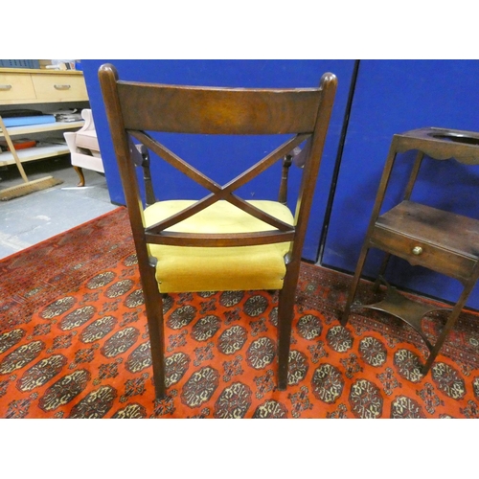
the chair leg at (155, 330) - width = 43 millimetres
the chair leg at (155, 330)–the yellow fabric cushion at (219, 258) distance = 305 millimetres
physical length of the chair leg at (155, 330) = 394 millimetres
